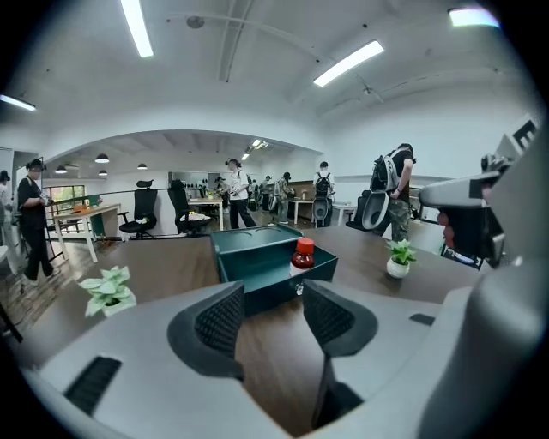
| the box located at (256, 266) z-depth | 1.1 feet |
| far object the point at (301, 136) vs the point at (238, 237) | the point at (301, 136) |
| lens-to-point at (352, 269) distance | 1.1 feet |
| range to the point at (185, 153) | 14.3 feet |
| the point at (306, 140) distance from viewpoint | 9.7 feet |
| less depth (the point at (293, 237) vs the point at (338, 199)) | the point at (293, 237) |
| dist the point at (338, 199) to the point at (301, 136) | 6.2 feet |
